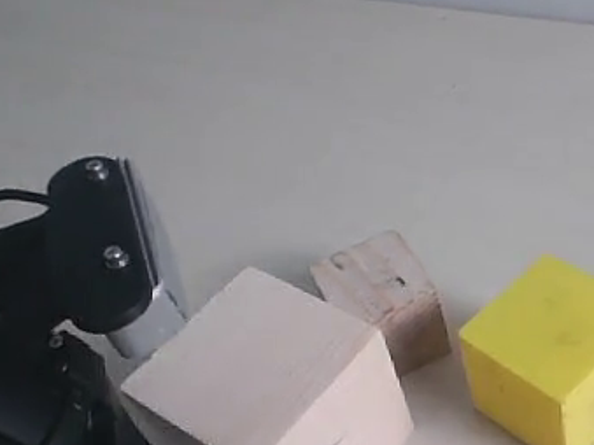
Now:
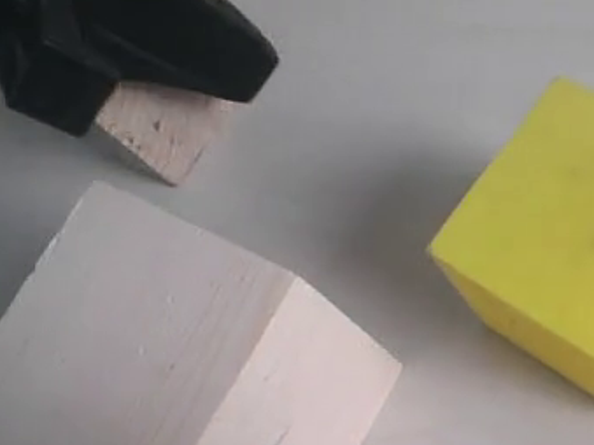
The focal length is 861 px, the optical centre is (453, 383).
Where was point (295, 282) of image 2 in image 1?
[375, 334]
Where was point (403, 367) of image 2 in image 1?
[414, 427]
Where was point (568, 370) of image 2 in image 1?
[531, 431]
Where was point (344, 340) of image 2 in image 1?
[390, 388]
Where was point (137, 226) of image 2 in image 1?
[277, 293]
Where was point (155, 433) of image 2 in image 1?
[274, 407]
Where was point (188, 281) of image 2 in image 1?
[308, 326]
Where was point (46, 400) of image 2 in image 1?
[200, 383]
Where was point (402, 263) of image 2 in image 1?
[422, 366]
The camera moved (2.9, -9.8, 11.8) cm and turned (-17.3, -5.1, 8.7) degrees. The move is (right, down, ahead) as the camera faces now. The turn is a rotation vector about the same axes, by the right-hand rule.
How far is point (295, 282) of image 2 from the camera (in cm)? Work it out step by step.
Same point in image 1: (375, 334)
Lens distortion: small
With the camera's turn undone = (375, 334) rotated by (17.3, 5.1, -8.7) degrees = (422, 69)
Disparity in y = 69 - 282 = -213 px
Pixels from centre = 69 - 383 = -314 px
Depth = (focal length * move down - pixels from centre * move ahead) / disparity = (861 * (-9.8) - (-314) * 11.8) / (-213) = (-8437.8 - (-3705.2)) / (-213) = -4732.6 / (-213) = 22.2 cm
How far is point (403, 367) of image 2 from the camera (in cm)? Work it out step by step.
Same point in image 1: (414, 427)
Lens distortion: small
With the camera's turn undone = (414, 427) rotated by (17.3, 5.1, -8.7) degrees = (478, 163)
Disparity in y = 163 - 367 = -204 px
Pixels from centre = 163 - 383 = -220 px
Depth = (focal length * move down - pixels from centre * move ahead) / disparity = (861 * (-9.8) - (-220) * 11.8) / (-204) = (-8437.8 - (-2596)) / (-204) = -5841.8 / (-204) = 28.6 cm
